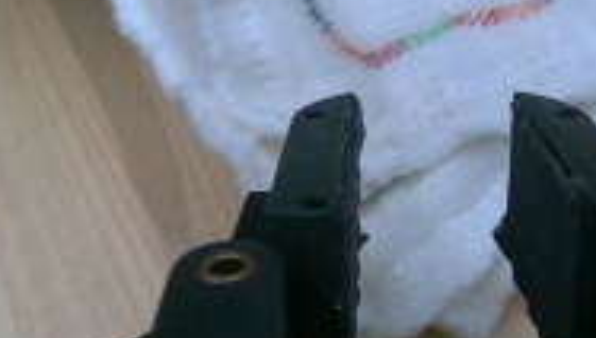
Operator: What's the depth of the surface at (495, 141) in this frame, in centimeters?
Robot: 15.1 cm from the camera.
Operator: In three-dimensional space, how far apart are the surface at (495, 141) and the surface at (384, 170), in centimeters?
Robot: Approximately 2.7 cm.
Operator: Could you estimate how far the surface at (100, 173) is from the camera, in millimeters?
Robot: It's about 175 mm away.
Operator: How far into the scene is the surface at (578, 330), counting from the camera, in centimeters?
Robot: It's roughly 7.4 cm from the lens.
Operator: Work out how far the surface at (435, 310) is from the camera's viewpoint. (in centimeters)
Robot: Looks like 14.1 cm.
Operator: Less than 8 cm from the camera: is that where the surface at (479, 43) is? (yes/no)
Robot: No.
